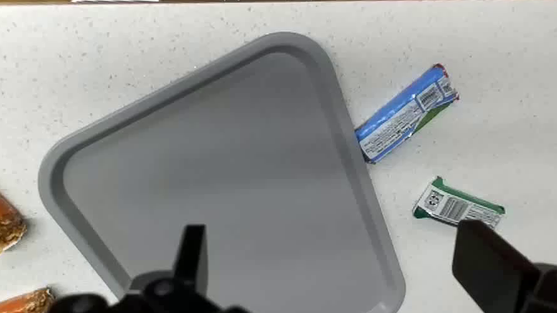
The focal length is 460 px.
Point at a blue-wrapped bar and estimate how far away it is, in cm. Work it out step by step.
Pixel: (407, 116)
Edges: (360, 149), (450, 78)
Size in the image = √((450 - 360)² + (149 - 78)²) = 115 px
Real size ≈ 11.6 cm
Depth = focal length × real size / size in the image = 460 × 11.6 / 115 = 46.4 cm
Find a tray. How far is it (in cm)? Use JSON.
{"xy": [228, 175], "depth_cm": 48.4}
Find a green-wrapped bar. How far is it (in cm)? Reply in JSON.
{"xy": [459, 205], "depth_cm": 55.4}
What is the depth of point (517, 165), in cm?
57.3
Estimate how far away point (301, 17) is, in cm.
43.4
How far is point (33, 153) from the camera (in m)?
0.43
